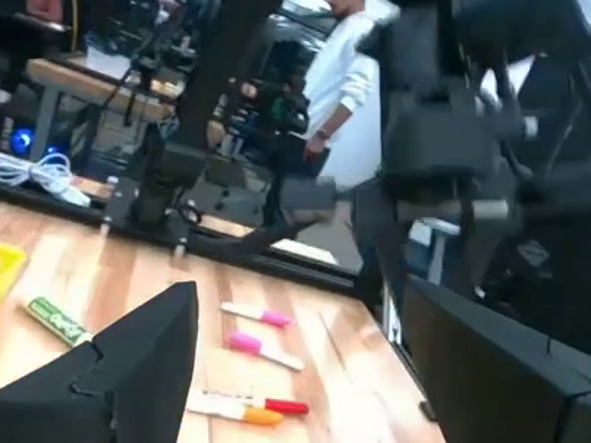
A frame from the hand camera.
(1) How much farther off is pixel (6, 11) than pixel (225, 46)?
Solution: 298.2 cm.
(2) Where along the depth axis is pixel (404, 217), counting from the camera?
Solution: 28.7 cm.
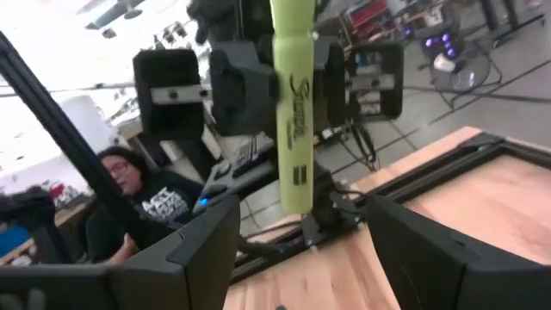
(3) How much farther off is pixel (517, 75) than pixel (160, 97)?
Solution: 249.3 cm.
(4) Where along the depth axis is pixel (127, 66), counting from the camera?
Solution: 381.1 cm.
